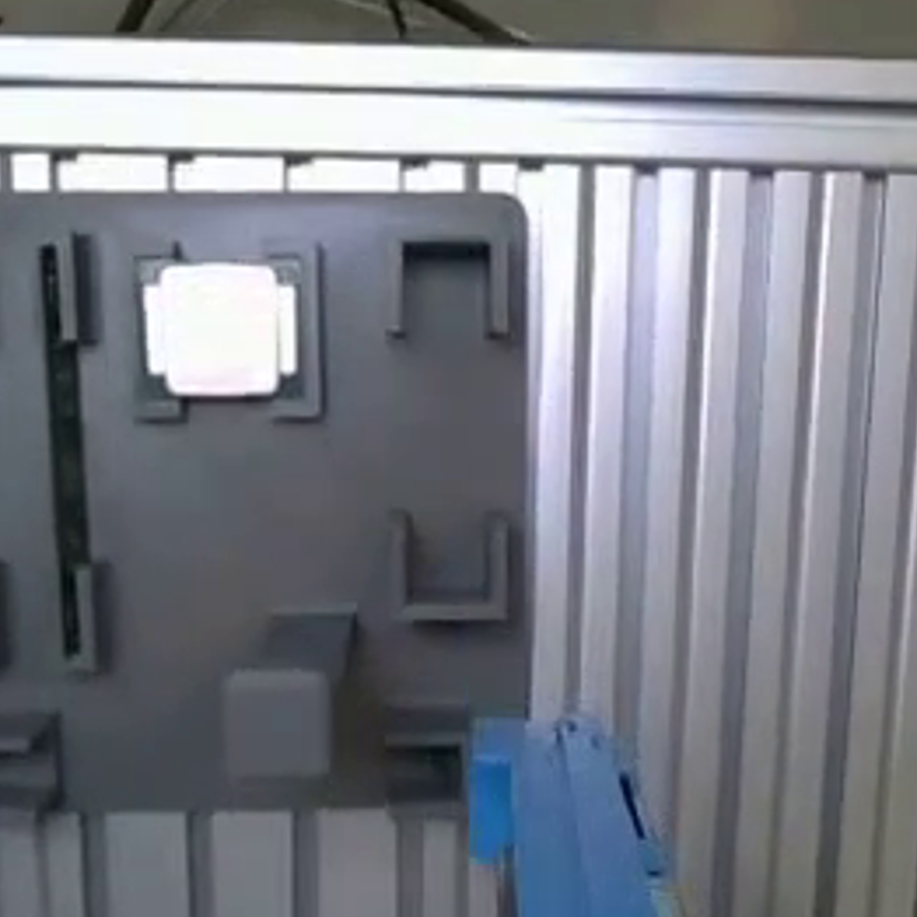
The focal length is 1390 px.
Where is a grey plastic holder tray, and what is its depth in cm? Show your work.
Location: (215, 603)
Opposite edges: (217, 196), (234, 805)
Span in the image = sqrt((234 - 217)^2 + (805 - 196)^2) = 609 px
True span ≈ 21.2 cm
Depth = focal length * true span / span in the image = 1390 * 21.2 / 609 = 48.4 cm
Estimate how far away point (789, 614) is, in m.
0.512
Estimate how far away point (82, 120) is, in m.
0.468
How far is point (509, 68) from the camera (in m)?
0.473
